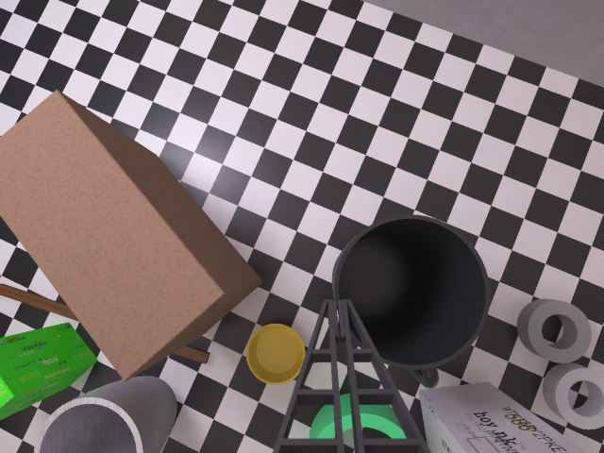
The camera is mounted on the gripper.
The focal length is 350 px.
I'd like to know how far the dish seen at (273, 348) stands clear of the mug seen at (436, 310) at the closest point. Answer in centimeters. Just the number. 4.8
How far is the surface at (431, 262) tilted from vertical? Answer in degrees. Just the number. 1
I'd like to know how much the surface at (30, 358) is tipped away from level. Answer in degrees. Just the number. 90
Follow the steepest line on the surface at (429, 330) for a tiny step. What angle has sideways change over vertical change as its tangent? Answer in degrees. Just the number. 1
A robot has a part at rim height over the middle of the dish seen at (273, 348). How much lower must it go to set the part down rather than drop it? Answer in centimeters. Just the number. 1.2
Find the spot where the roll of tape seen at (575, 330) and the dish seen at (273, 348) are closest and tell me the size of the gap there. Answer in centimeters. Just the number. 21.0
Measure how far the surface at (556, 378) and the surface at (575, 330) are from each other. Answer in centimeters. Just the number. 4.8
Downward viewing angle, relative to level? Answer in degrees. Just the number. 83
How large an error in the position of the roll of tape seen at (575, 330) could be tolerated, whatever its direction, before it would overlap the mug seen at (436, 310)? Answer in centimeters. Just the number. 9.3
